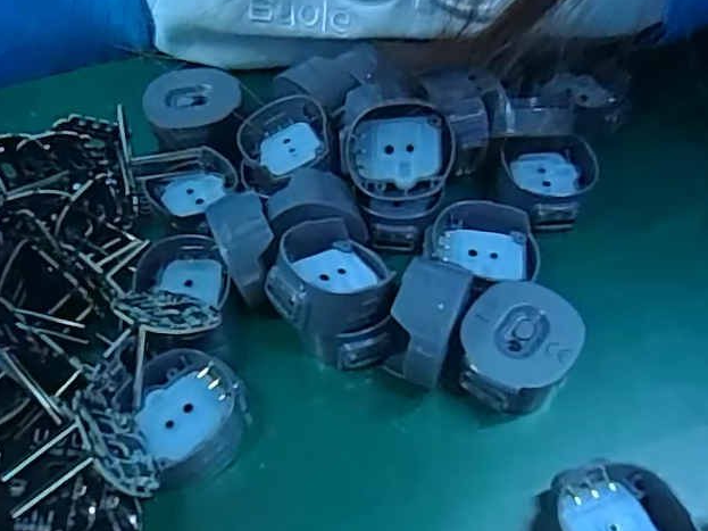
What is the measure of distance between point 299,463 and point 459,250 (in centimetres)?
6.7

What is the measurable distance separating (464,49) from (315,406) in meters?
0.105

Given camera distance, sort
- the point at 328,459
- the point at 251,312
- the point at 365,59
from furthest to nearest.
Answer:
the point at 365,59, the point at 251,312, the point at 328,459

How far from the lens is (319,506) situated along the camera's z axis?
14.9 cm

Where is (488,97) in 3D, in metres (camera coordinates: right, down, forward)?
(0.036, -0.046, 0.187)

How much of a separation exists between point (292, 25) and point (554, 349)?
12.1cm

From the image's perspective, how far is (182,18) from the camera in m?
0.206

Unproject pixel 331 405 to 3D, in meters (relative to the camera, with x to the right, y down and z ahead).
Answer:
(-0.005, 0.033, 0.160)

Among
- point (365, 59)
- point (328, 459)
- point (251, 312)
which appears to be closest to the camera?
point (328, 459)

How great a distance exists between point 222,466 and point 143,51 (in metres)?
0.152

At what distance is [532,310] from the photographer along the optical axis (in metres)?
0.157

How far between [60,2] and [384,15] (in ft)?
0.346

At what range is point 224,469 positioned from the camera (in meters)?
0.150

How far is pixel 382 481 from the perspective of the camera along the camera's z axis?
0.499ft

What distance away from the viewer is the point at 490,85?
0.612 feet

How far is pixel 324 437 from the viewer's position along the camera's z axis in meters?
0.156

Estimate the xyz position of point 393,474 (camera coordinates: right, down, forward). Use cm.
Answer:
(0.9, 4.7, 15.3)

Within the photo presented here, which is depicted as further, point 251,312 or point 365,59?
point 365,59

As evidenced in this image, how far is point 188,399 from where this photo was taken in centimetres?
15.2

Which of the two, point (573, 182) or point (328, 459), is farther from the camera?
point (573, 182)

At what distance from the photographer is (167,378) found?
155 mm

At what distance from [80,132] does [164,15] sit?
52 mm
